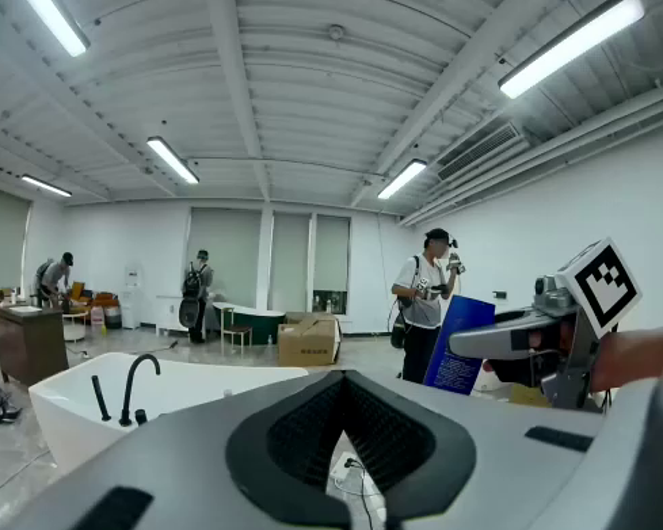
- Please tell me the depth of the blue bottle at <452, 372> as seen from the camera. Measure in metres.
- 0.17 m
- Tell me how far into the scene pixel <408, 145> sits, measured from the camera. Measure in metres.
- 2.35 m
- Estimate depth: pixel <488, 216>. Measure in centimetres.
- 263 cm
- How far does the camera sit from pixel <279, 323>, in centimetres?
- 347 cm
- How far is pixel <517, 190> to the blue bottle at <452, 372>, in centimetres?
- 331 cm
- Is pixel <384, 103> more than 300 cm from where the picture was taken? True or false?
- False
